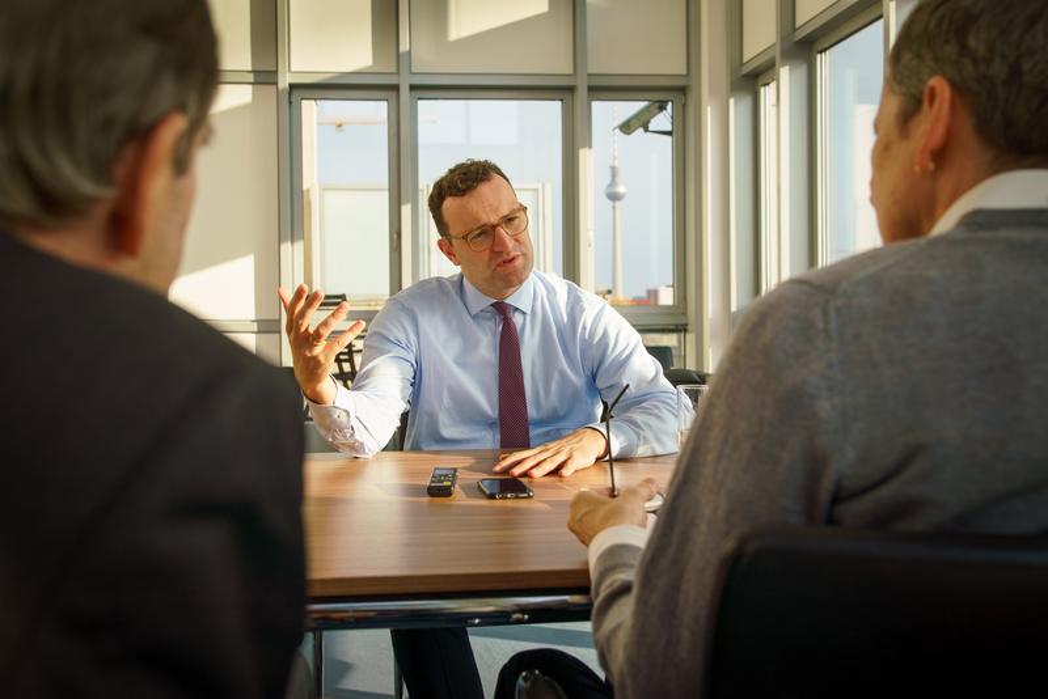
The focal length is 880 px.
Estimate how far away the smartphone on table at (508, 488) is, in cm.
158.7
